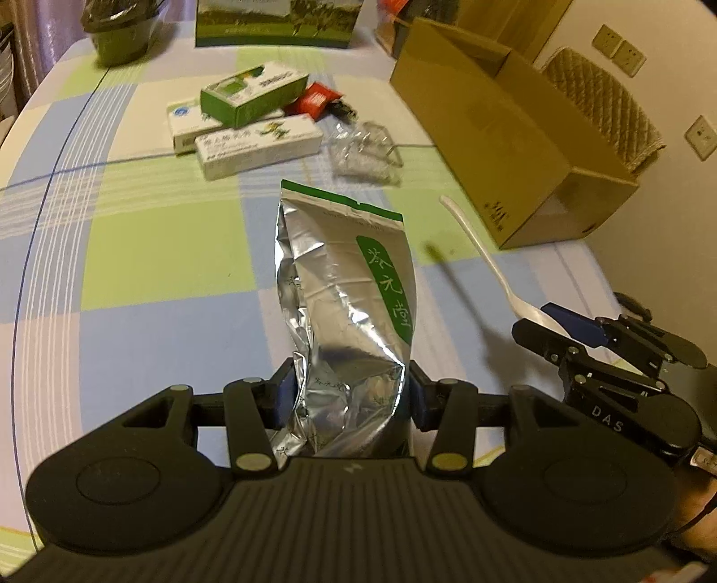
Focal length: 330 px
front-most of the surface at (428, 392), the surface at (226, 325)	surface at (428, 392)
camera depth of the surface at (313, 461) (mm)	61
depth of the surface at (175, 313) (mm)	221
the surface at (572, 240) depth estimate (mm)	405
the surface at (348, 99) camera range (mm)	415
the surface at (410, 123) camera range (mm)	424
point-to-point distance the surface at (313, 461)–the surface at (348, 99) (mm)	461
